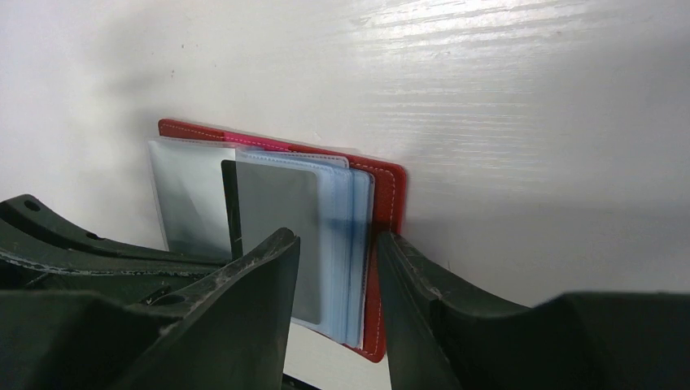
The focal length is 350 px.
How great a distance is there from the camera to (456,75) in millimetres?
125

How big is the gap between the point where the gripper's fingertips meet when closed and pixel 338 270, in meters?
0.030

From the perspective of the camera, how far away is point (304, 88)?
0.159m

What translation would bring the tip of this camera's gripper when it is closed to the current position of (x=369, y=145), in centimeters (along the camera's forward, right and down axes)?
(0.2, 1.4, -3.9)

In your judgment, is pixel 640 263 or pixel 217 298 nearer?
pixel 217 298

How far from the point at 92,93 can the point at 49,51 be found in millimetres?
60

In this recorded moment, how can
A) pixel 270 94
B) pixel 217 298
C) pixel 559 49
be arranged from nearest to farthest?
pixel 217 298 < pixel 559 49 < pixel 270 94

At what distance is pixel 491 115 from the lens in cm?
12.3

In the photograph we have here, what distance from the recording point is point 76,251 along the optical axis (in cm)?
16.9

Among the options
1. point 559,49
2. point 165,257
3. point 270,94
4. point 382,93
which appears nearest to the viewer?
point 559,49

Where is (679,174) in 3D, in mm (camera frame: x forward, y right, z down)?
(101, 98, -6)

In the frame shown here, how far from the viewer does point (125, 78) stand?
22.9cm

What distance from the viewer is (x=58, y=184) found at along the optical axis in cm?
34.1

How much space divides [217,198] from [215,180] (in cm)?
1.0

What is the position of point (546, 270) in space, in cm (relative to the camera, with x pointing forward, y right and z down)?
(12.9, 7.5, 2.8)

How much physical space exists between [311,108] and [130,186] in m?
0.186

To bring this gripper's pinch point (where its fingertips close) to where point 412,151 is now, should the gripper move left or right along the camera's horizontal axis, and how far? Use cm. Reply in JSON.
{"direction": "right", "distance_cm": 3.1}

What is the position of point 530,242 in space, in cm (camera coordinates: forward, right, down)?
(12.9, 6.9, 1.8)

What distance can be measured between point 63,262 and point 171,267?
0.046 m

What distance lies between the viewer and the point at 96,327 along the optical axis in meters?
0.033

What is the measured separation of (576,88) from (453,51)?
41 millimetres

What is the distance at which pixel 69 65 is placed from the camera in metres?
0.261

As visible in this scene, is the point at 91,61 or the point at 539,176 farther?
the point at 91,61

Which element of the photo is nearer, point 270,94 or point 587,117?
point 587,117

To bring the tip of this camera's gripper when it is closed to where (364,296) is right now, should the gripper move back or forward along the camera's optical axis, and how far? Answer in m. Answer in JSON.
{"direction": "forward", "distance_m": 0.022}

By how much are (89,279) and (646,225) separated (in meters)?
0.226

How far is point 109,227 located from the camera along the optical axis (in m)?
0.312
